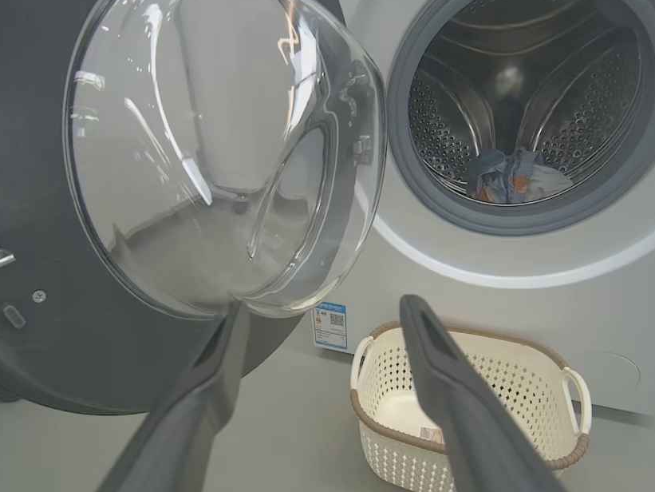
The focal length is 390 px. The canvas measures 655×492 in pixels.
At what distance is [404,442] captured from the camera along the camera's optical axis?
45.4 cm

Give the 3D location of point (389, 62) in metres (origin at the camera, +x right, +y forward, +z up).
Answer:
(0.077, 0.489, 0.225)

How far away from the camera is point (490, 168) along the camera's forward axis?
0.623 metres

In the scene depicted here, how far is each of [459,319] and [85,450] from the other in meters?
0.582

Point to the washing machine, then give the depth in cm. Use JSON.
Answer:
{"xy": [602, 275], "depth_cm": 52.7}

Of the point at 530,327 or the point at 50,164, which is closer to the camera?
the point at 50,164

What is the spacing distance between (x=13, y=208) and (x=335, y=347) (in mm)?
548

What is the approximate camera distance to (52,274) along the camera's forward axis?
220 mm

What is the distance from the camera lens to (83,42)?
20.7 cm

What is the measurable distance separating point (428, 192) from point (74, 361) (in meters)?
0.470

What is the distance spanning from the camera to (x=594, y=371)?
601mm

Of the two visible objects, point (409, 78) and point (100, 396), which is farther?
point (409, 78)

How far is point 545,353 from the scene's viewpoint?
0.593 m

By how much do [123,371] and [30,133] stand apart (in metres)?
0.165

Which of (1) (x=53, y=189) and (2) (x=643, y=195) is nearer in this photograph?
(1) (x=53, y=189)

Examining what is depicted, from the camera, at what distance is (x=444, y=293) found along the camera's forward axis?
2.009ft

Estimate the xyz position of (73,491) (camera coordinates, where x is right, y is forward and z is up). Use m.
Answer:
(-0.324, 0.466, -0.314)

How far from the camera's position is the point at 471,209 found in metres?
0.562

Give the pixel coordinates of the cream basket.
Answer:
(522, 391)
